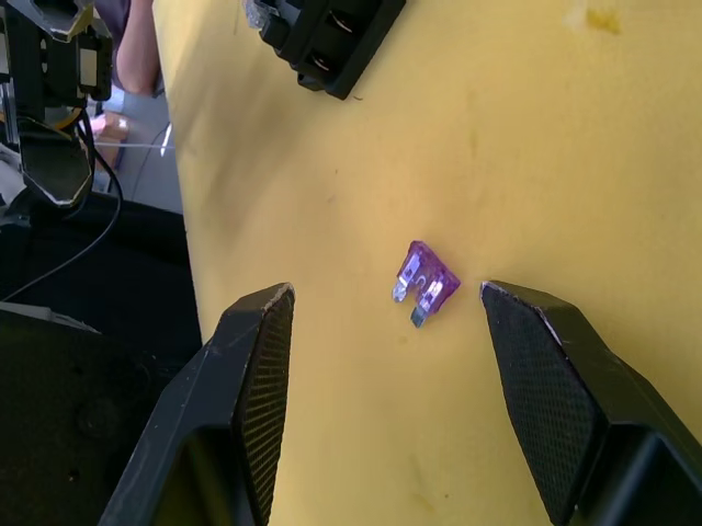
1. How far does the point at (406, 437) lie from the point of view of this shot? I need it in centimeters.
11.5 centimeters
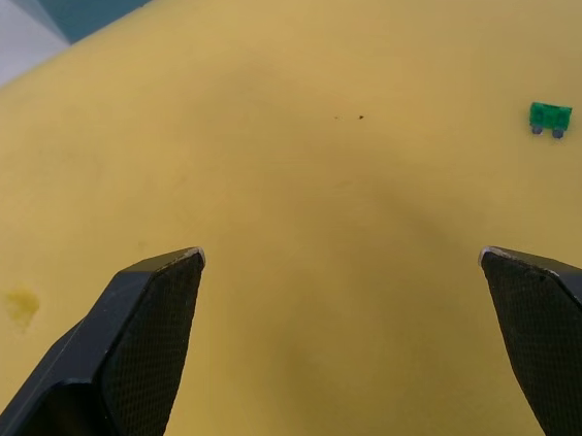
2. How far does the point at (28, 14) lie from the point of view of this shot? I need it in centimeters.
35.7 centimeters
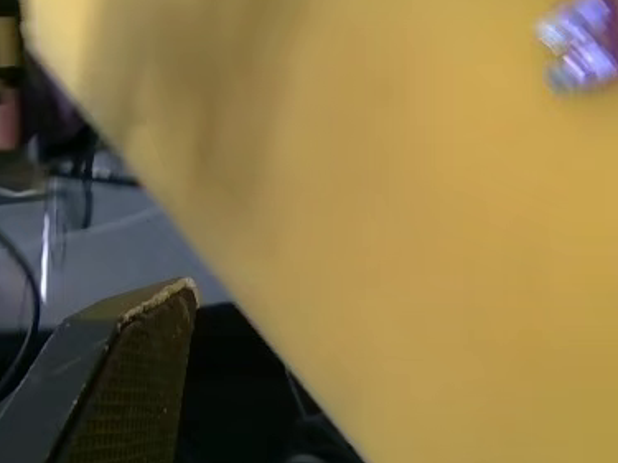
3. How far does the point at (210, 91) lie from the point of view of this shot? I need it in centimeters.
28.3 centimeters
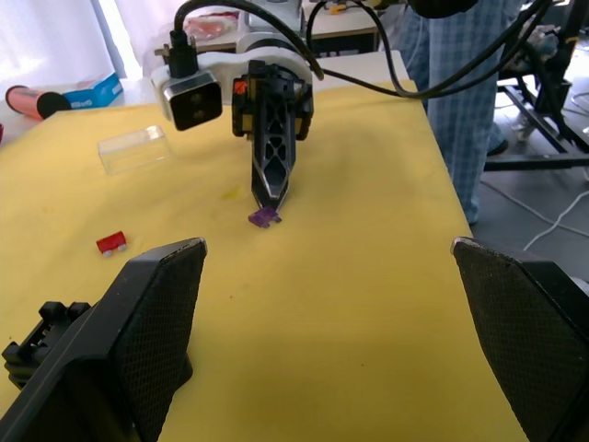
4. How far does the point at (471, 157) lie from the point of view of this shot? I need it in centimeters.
104.2 centimeters
